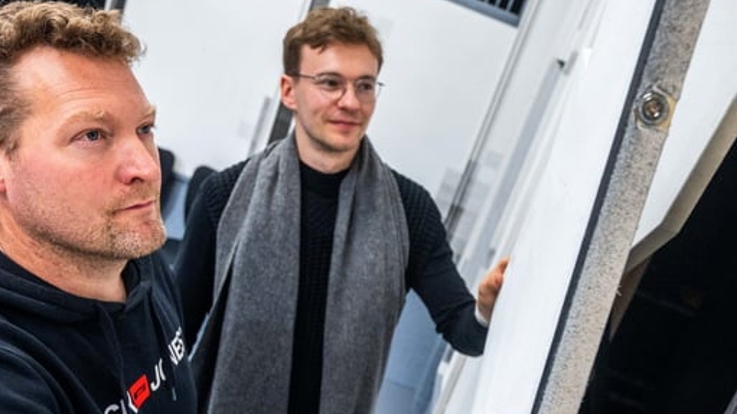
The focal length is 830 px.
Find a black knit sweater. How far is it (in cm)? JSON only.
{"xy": [313, 283], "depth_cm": 155.7}
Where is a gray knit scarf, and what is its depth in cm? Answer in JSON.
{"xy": [273, 333], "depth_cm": 148.6}
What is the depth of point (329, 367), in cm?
151.5
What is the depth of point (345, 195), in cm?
156.4
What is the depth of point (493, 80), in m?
2.696
